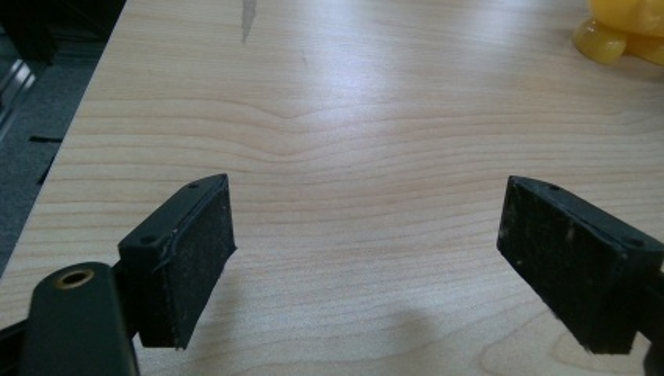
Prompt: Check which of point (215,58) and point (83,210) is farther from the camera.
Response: point (215,58)

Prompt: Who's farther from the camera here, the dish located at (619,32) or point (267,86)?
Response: the dish located at (619,32)

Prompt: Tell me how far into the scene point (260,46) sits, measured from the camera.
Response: approx. 23.0 cm

